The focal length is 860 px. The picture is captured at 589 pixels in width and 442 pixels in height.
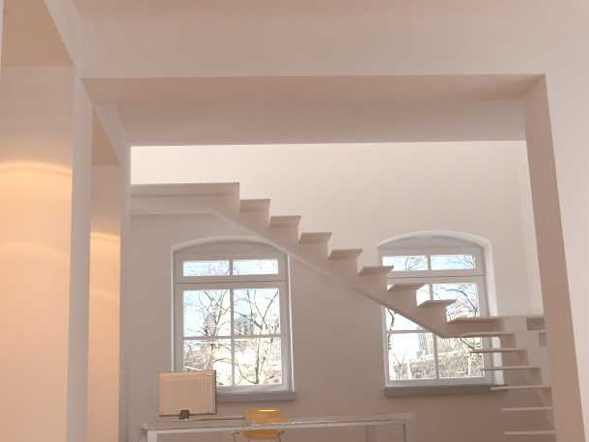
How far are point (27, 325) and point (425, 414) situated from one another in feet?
17.4

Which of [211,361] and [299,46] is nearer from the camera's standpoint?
[299,46]

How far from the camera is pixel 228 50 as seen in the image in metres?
5.77

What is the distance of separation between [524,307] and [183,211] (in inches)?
154

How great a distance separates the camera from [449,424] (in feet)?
30.2

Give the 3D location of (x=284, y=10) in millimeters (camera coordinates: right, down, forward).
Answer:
(-67, -1402, 5681)

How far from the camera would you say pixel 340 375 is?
9.25 meters

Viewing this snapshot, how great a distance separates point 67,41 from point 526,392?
252 inches

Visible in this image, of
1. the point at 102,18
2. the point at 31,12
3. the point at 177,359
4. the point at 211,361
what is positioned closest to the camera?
the point at 31,12

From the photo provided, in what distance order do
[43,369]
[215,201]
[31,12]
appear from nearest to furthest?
[31,12], [43,369], [215,201]

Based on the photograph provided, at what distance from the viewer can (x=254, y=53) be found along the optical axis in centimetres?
577

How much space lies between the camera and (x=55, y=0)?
4899 mm

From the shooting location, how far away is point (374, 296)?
879cm

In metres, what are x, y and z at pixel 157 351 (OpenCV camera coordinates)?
(-1.46, 1.40, 9.19)

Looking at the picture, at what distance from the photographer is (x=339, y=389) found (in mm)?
9217

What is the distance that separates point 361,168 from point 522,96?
143 inches

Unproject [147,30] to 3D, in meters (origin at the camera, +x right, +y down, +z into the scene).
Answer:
(-0.99, -1.29, 5.76)

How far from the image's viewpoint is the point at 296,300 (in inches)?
370

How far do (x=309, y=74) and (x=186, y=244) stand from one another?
4261mm

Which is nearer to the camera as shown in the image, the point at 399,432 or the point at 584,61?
the point at 584,61

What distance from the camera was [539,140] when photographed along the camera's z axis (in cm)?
603

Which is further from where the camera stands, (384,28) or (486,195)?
(486,195)

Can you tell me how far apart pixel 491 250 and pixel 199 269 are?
3979 mm
